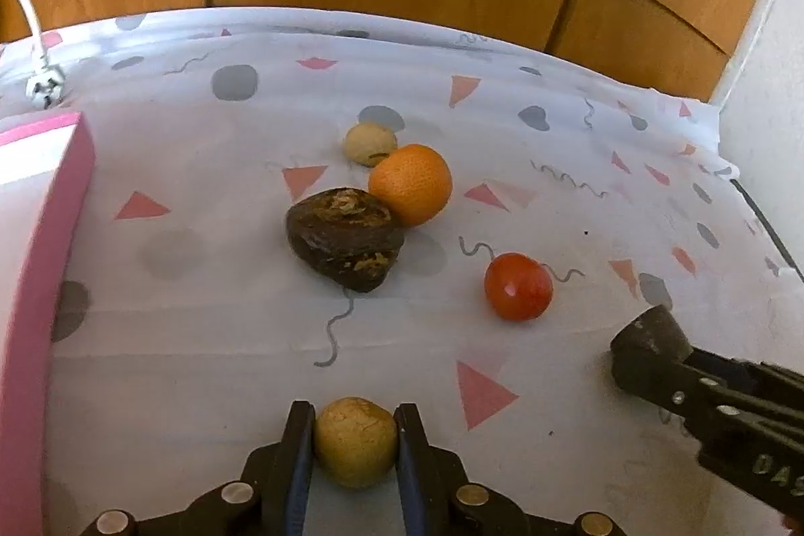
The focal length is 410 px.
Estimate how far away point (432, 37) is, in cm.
34.8
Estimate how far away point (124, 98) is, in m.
0.214
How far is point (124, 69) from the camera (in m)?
0.260
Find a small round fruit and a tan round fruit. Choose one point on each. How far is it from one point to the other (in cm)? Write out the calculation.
Small round fruit: pixel (517, 284), depth ≈ 15.4 cm
Tan round fruit: pixel (353, 430), depth ≈ 10.2 cm
Offset in the image plane ≈ 7.6 cm
Depth offset = 15.4 - 10.2 = 5.2 cm
Total distance = √(offset in the image plane² + depth offset²) = √(7.6² + 5.2²) = 9.2 cm
